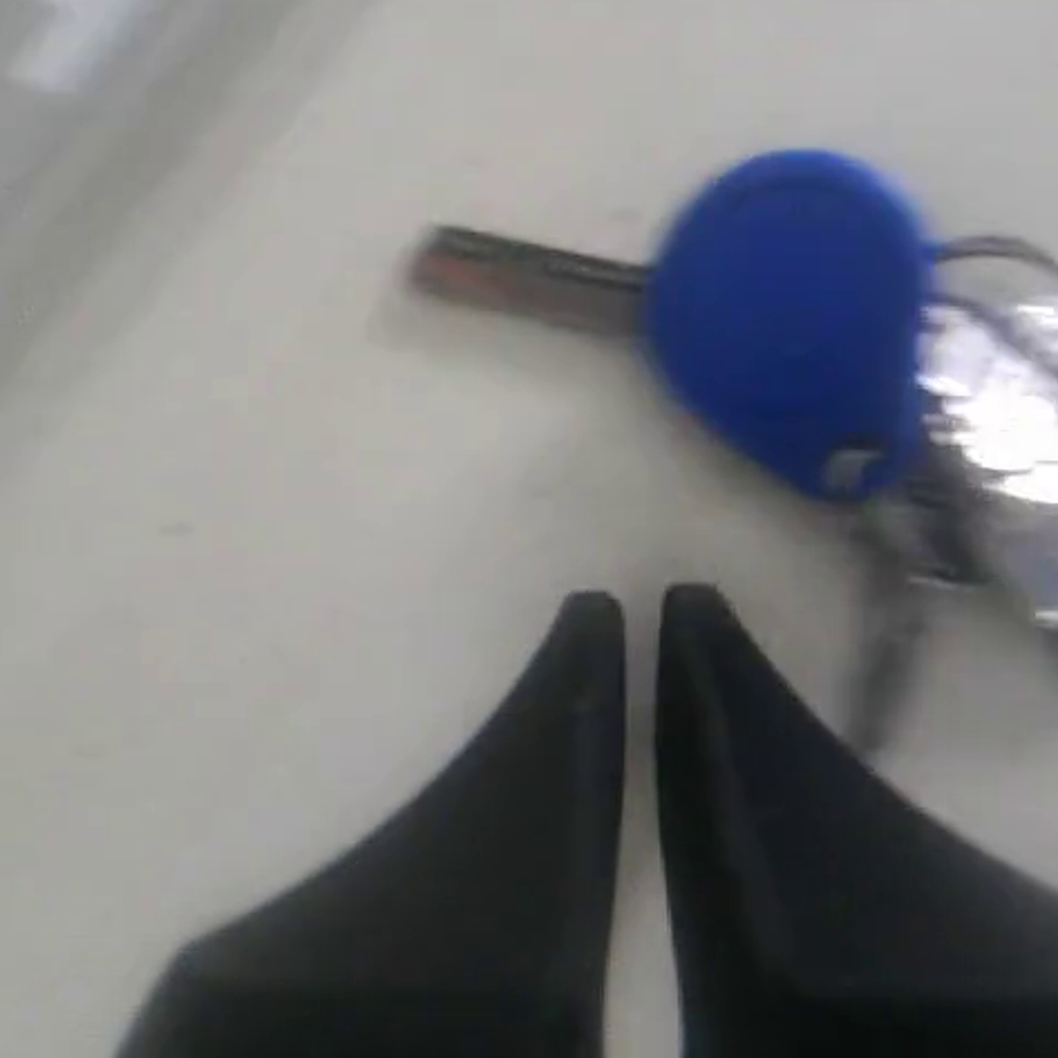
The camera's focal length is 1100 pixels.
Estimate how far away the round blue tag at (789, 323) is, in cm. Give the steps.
Real size ≈ 3.1 cm
Edge pixels: (640, 313), (919, 332)
Apparent size = √((919 - 640)² + (332 - 313)²) = 280 px
Depth = focal length × real size / apparent size = 1100 × 3.1 / 280 = 12.2 cm
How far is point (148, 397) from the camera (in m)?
0.14
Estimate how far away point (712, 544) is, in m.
0.13
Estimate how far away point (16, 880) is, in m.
0.13
